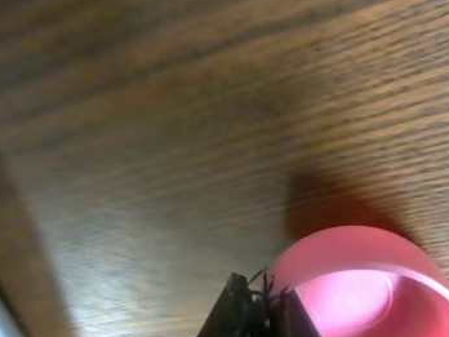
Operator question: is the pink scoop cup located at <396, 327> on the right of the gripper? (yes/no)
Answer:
yes
